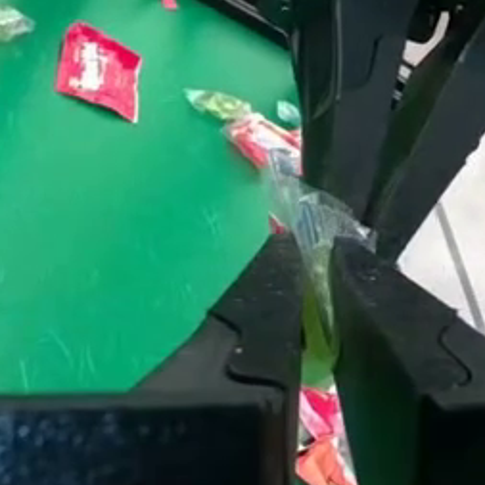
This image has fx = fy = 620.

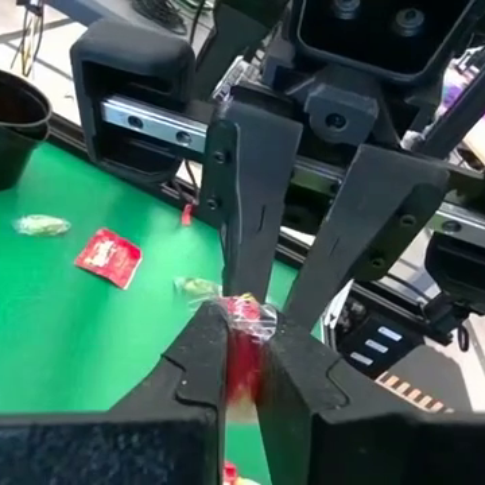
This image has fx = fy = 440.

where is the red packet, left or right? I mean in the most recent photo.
left
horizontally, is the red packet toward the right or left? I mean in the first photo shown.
left
